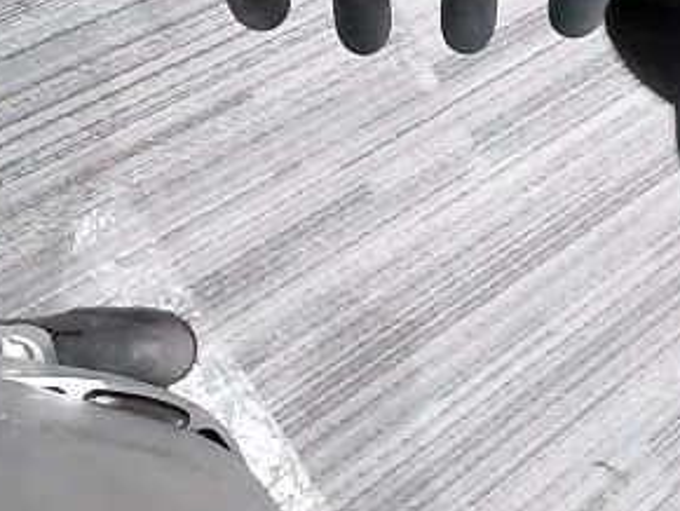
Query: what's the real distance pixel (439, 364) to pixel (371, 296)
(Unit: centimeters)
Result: Approx. 8.8 centimeters.
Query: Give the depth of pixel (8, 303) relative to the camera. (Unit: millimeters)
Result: Approx. 576 millimeters.
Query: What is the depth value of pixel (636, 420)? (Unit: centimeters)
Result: Approx. 67.8 centimeters.
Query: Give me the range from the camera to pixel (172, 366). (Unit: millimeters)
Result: Approx. 562 millimeters.
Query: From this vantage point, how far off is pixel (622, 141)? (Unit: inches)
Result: Approx. 27.0 inches.
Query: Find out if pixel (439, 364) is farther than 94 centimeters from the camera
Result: No.
